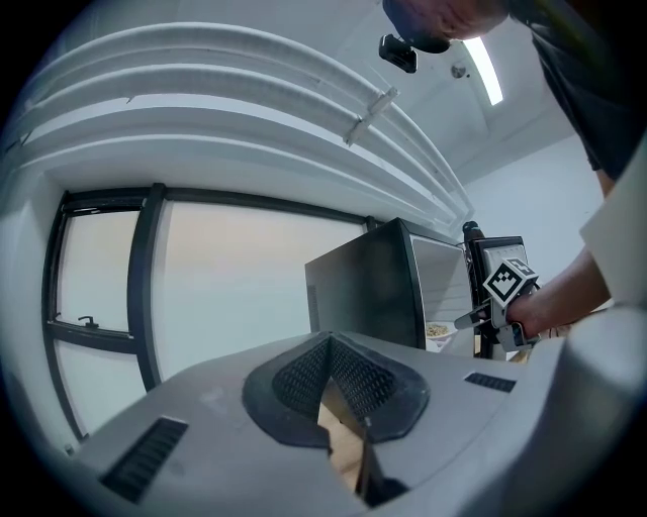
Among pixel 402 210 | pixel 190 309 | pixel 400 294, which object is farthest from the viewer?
pixel 402 210

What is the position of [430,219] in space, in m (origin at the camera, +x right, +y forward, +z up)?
(1.342, 1.729, 0.490)

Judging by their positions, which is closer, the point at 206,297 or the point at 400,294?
the point at 400,294

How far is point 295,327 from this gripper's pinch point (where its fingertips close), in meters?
0.88

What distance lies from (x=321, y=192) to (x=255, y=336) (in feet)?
3.25

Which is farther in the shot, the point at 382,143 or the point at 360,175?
the point at 360,175

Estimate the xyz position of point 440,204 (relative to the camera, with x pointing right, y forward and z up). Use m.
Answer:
(1.453, 1.631, 0.677)

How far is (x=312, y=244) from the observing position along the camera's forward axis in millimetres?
1096

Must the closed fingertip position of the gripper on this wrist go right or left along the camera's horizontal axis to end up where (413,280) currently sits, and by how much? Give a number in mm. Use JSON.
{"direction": "right", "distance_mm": 111}

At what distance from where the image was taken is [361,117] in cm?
66.1

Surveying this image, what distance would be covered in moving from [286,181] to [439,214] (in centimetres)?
211.7

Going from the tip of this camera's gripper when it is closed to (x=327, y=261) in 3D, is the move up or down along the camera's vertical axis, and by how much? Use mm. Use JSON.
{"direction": "up", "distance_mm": 45}

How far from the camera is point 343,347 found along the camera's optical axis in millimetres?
92

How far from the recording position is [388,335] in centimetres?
21.2

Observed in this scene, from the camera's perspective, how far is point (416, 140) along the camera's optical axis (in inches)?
30.80

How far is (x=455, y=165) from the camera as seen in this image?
6.573 ft

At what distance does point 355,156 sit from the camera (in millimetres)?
953

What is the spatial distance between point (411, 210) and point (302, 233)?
1175 millimetres

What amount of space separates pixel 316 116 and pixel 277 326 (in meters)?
1.18

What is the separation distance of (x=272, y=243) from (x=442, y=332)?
949mm

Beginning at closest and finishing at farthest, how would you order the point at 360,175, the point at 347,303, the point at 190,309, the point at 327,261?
the point at 347,303, the point at 327,261, the point at 190,309, the point at 360,175

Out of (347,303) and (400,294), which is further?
(347,303)

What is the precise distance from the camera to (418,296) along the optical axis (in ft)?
0.62

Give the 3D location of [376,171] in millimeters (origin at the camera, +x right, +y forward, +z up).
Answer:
(405, 1106, 698)

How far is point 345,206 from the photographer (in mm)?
1197

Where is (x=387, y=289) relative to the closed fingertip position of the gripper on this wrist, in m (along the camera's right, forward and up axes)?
(0.084, 0.109, 0.005)

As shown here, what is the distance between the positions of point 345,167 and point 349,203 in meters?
0.28
